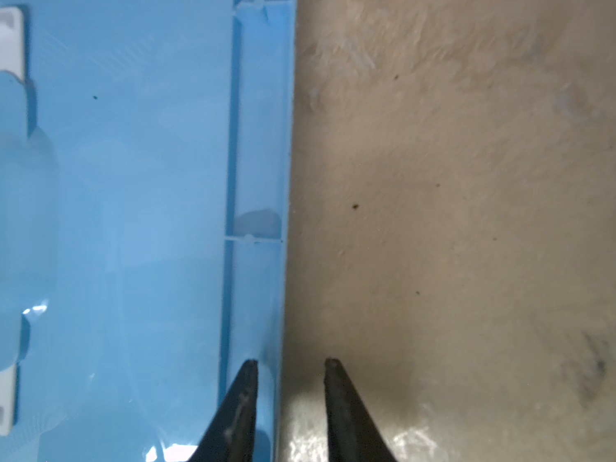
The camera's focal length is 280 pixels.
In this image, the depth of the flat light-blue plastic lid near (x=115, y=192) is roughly 10 centimetres.
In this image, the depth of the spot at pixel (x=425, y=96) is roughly 10 centimetres.
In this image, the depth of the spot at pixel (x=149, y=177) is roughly 10 centimetres.
